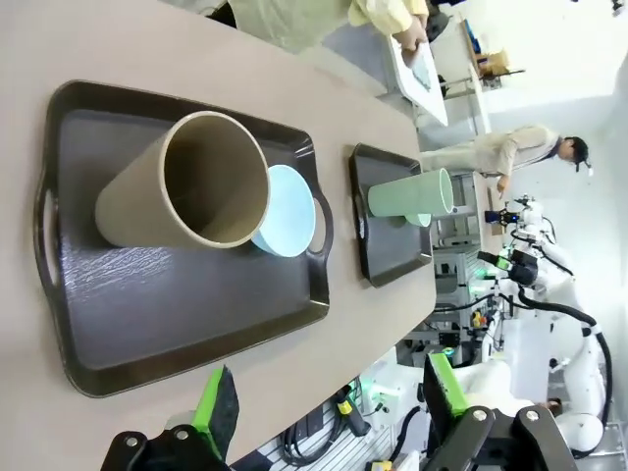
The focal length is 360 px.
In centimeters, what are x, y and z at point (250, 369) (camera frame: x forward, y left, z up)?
(43.6, 7.9, -16.5)

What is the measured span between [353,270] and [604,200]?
4407 millimetres

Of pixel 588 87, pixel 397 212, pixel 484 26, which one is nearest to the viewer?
pixel 397 212

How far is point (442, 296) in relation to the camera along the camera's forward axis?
241.5 centimetres

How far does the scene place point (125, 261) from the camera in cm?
31.0

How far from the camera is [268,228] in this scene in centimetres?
39.5

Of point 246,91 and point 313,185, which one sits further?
point 313,185

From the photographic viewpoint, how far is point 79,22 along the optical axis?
10.33 inches

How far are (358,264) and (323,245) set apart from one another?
12.3cm

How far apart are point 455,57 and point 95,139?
4181 mm

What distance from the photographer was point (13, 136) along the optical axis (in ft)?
0.724

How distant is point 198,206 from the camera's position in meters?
0.285

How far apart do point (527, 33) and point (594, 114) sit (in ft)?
4.844

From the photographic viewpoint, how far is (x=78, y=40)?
264 mm

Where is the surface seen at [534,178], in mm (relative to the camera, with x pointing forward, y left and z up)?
(3859, -2821, 802)

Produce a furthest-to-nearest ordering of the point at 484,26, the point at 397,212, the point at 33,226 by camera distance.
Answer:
1. the point at 484,26
2. the point at 397,212
3. the point at 33,226

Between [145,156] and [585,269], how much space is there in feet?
15.635

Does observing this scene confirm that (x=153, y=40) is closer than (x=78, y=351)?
No

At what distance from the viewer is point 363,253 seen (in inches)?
26.27

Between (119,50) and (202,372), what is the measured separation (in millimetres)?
371

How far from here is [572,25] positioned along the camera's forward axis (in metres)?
3.023

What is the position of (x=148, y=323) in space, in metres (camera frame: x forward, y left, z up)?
(0.326, 0.164, -0.082)

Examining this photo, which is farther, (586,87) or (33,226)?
(586,87)
